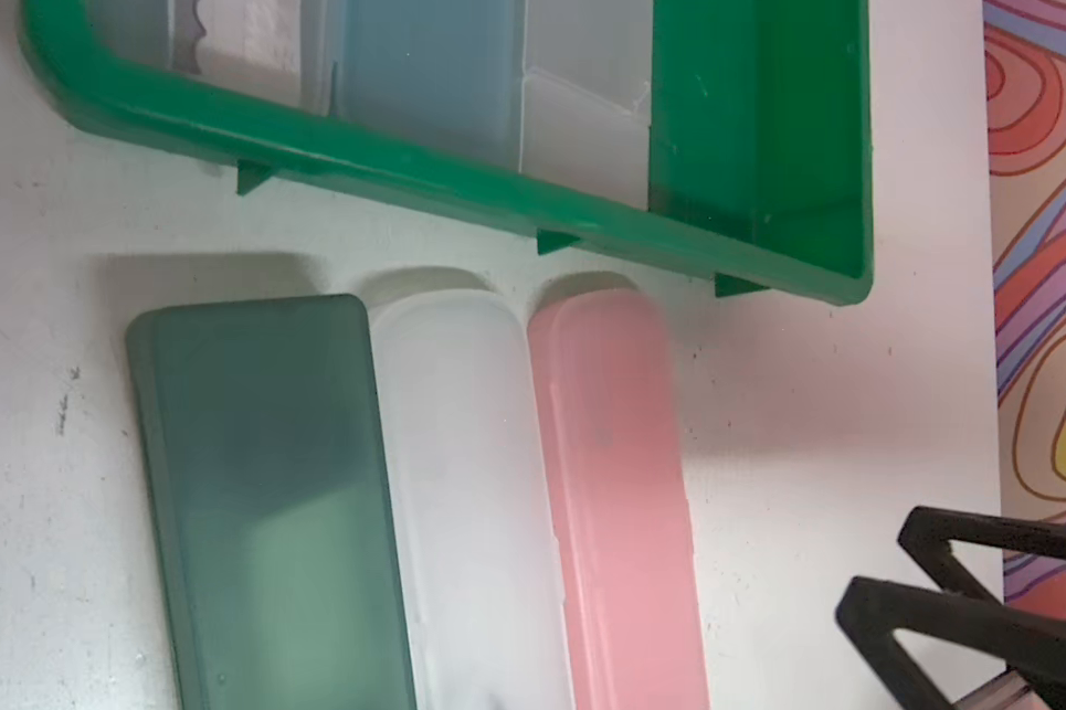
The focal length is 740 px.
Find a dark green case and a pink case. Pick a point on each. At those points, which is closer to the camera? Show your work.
Dark green case: at (254, 381), depth ≈ 21.4 cm
Pink case: at (600, 339), depth ≈ 31.7 cm
Comparison: 21.4 < 31.7
Closer: dark green case
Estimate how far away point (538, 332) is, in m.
0.306
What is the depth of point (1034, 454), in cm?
67.6
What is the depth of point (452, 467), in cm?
26.7
